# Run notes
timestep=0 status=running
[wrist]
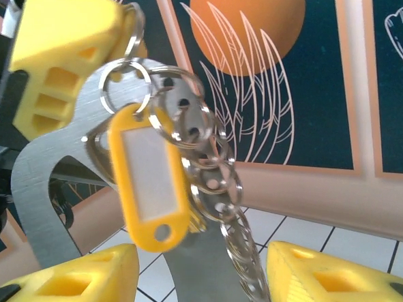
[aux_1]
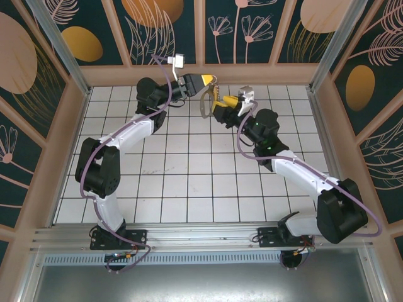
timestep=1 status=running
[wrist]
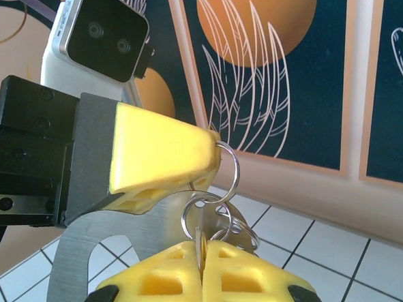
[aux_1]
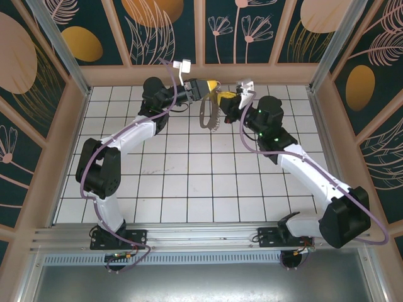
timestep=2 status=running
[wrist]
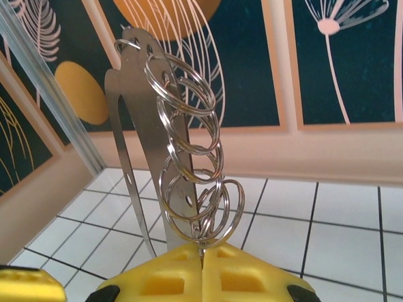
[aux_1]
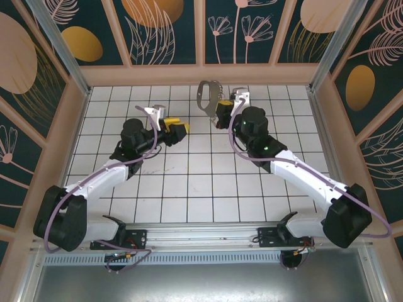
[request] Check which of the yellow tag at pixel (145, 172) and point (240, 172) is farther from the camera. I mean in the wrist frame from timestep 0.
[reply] Given the yellow tag at pixel (145, 172) and point (240, 172), the farther one from the lens is point (240, 172).
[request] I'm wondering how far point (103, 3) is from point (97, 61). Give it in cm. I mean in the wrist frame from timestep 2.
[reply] The actual distance between point (97, 61) and point (103, 3) is close to 13.3 centimeters.
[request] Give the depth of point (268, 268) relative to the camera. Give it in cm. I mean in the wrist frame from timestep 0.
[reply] The distance from the camera to point (268, 268) comes out to 9.0 centimeters.
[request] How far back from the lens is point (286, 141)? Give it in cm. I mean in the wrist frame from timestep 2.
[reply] Point (286, 141) sits 53.8 centimeters from the camera.
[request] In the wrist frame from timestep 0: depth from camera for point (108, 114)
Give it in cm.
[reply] Relative to the camera, point (108, 114) sits at a depth of 8.9 centimeters.
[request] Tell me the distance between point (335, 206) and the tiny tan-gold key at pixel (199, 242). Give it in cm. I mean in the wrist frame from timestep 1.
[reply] In the real scene, point (335, 206) and the tiny tan-gold key at pixel (199, 242) are separated by 53.5 centimeters, point to point.
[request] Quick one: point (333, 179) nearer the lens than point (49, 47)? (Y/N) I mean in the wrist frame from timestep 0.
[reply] N
